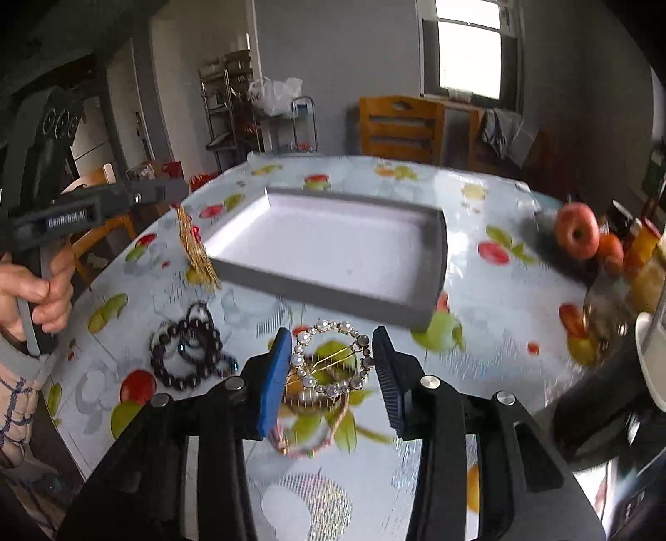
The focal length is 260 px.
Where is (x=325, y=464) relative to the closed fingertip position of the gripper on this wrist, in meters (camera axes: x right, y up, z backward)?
(-0.004, -0.103, -0.020)

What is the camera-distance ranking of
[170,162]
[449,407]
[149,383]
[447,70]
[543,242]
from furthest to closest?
[170,162], [447,70], [543,242], [149,383], [449,407]

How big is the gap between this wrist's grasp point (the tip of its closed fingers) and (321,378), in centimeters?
9.0

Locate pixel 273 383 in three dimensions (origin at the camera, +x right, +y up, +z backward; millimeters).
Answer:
(-20, -40, -85)

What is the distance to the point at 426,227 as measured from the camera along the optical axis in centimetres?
35.5

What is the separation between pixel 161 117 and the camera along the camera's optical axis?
162.1cm

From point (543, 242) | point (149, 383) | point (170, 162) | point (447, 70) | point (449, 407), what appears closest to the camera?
point (449, 407)

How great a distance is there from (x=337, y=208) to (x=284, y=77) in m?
1.31

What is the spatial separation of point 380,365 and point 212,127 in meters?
2.92

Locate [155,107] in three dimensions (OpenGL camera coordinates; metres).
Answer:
(-1.597, 1.518, -1.569)

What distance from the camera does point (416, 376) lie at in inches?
3.26

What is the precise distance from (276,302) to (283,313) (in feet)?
0.06

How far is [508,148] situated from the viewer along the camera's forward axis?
0.82 meters

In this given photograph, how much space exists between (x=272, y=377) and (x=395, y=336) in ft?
0.56

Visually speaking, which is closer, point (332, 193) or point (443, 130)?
point (332, 193)

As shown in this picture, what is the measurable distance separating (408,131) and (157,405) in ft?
4.42

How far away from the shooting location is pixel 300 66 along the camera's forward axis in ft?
3.55

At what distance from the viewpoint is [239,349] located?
0.757 feet

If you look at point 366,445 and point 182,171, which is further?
point 182,171

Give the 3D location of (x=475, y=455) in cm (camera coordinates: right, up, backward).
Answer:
(11.3, -14.1, -13.6)

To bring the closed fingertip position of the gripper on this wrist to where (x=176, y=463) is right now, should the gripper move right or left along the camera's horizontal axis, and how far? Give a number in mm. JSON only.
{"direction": "left", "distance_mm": 44}

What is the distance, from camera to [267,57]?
108.4 cm

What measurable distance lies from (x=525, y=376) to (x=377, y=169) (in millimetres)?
521

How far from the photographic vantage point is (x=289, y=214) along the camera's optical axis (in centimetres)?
41.5

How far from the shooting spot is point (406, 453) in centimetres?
15.0

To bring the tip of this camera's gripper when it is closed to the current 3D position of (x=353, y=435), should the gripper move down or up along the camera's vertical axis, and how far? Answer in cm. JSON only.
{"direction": "down", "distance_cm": 8.7}
